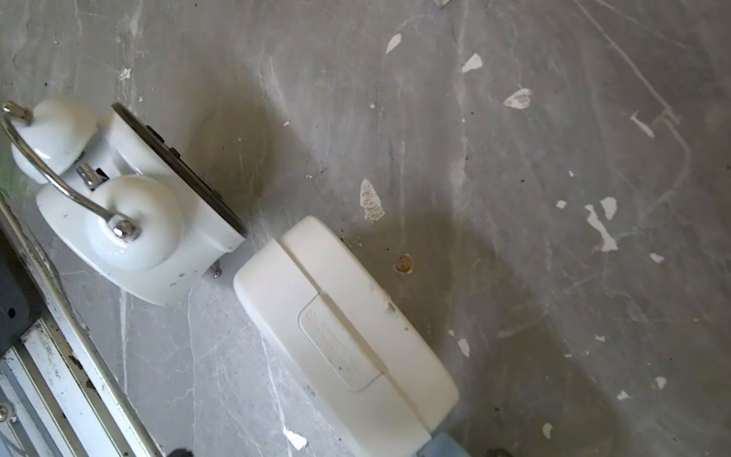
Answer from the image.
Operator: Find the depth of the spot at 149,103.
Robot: about 9.1 inches
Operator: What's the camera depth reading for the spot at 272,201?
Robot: about 8.5 inches
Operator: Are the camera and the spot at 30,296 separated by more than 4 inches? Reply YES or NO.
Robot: YES
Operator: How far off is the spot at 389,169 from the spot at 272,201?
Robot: about 2.7 inches
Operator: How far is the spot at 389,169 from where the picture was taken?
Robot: about 8.3 inches
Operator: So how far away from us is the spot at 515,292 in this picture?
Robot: about 7.8 inches
